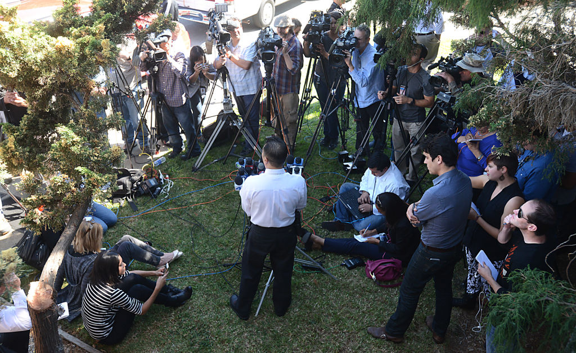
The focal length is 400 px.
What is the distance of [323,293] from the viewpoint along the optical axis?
13.8 ft

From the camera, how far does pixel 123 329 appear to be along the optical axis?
374 cm

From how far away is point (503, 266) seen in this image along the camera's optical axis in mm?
3281

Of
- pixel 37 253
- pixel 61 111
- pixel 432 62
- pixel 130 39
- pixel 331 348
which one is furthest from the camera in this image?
pixel 432 62

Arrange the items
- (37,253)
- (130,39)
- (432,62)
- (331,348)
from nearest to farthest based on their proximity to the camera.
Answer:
(331,348)
(37,253)
(130,39)
(432,62)

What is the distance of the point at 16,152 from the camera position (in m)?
2.58

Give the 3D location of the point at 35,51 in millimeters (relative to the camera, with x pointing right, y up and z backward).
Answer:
(-1536, 758, -2414)

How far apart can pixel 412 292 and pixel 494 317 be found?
966 mm

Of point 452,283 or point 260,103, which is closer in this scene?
point 452,283

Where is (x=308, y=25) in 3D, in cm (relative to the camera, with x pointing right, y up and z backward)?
(30, 224, -586)

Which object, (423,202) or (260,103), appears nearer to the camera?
(423,202)

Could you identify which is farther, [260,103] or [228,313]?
[260,103]

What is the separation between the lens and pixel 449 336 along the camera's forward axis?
145 inches

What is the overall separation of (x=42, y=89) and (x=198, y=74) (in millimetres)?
3822

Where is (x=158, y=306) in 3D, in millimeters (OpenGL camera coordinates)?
(-1359, -1359, -4156)

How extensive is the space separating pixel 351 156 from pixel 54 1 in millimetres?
8742

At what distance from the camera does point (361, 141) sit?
20.2ft

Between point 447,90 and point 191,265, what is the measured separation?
3.60m

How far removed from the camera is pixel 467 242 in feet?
12.8

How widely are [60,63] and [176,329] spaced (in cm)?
263

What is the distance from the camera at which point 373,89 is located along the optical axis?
5.73 m

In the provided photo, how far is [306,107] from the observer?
6.61 m

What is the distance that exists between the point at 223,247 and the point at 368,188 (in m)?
1.95
